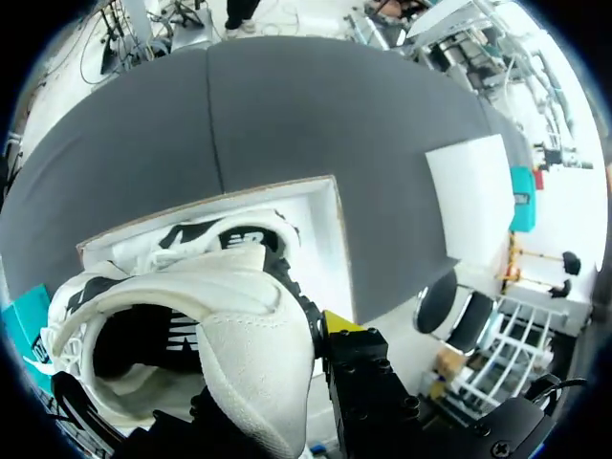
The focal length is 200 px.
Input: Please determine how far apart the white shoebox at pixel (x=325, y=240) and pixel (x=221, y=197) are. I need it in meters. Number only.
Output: 0.155
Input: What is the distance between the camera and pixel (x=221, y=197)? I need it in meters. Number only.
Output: 0.205
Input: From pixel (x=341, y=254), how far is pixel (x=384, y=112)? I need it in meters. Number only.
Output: 0.354
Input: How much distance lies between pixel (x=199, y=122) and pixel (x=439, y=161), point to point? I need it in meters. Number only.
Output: 0.535
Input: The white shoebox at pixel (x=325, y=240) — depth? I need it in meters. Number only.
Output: 0.290
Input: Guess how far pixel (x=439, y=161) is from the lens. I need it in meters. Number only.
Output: 0.409
